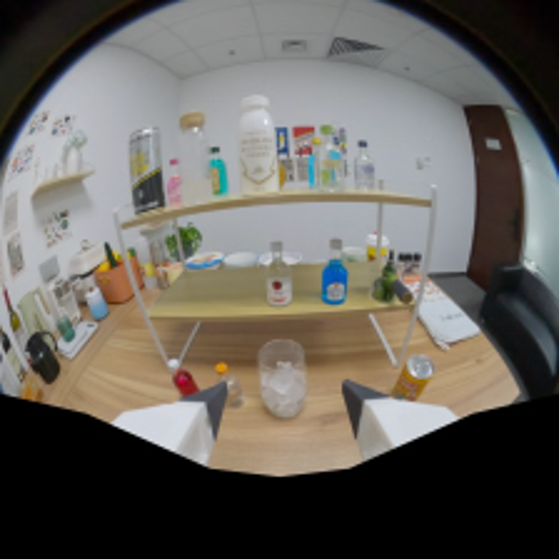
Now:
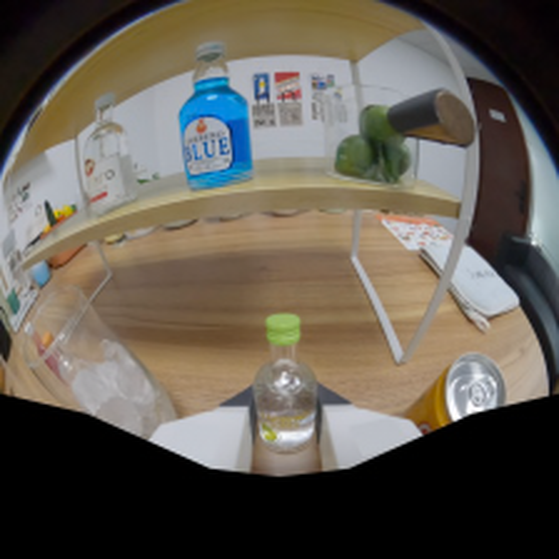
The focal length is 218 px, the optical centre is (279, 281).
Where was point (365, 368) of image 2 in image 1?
[379, 369]
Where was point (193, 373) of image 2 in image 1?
hidden
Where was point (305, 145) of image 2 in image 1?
hidden
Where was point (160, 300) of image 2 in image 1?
[260, 342]
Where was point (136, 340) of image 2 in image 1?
[253, 366]
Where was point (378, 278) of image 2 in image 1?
[384, 325]
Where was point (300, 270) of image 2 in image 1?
[340, 323]
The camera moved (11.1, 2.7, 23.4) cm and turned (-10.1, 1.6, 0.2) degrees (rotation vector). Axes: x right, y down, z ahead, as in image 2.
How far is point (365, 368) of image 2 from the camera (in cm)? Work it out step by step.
In image 1: (379, 369)
Lens distortion: too large to triangulate
Depth by eye ≈ 18.3 cm
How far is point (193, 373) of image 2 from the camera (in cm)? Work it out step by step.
In image 1: hidden, so can't triangulate
Depth by eye ≈ 18.8 cm
